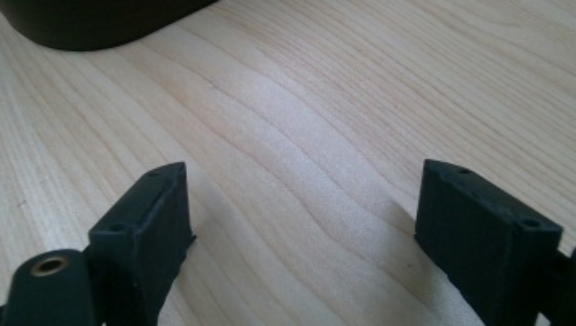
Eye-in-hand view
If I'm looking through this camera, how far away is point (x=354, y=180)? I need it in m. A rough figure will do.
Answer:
approx. 0.11 m
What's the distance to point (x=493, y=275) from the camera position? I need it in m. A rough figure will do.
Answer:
approx. 0.07 m
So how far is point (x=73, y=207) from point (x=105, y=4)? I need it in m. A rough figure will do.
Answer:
approx. 0.08 m
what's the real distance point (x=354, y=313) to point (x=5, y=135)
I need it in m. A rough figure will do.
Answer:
approx. 0.13 m
